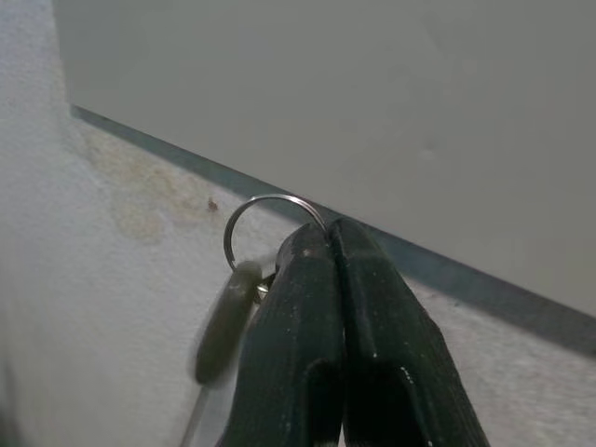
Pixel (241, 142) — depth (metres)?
Somewhere near 0.122 m.

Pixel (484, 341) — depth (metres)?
Somewhere near 0.104 m.

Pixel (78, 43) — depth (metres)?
Somewhere near 0.164 m.

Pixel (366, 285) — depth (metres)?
Somewhere near 0.070 m.

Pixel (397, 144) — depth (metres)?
Somewhere near 0.091 m.

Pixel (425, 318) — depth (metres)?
Somewhere near 0.069 m.

